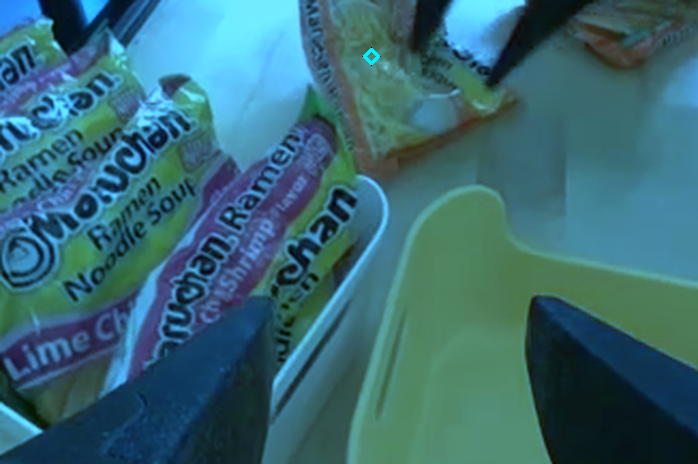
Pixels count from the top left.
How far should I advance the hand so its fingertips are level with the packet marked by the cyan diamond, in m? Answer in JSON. {"estimate_m": 0.287}
